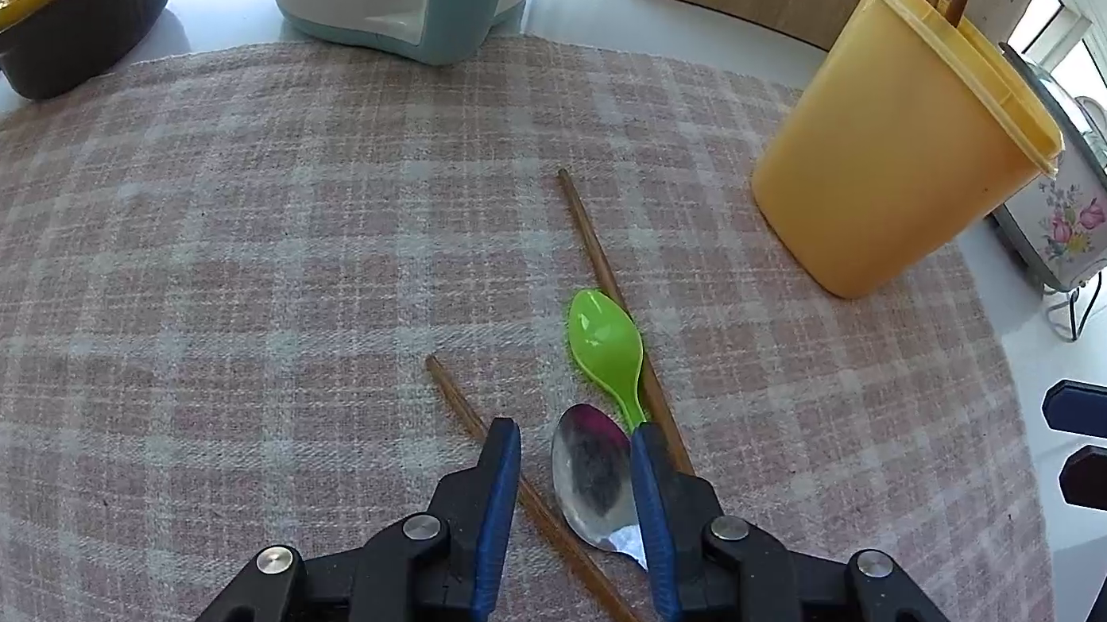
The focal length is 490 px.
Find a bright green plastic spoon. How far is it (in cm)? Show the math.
Pixel: (607, 349)
Edge pixels: (587, 375), (639, 337)
Apparent span = sqrt((639 - 587)^2 + (375 - 337)^2) = 64 px
Real span: about 2.3 cm
Distance from the camera = focal length * real span / apparent span = 490 * 2.3 / 64 = 17.6 cm
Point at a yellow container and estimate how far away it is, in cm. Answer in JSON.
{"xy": [916, 129], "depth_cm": 14.5}
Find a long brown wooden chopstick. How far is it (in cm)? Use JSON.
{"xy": [554, 531], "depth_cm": 14.5}
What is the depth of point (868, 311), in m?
0.235
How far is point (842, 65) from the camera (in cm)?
16.5
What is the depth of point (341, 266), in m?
0.168
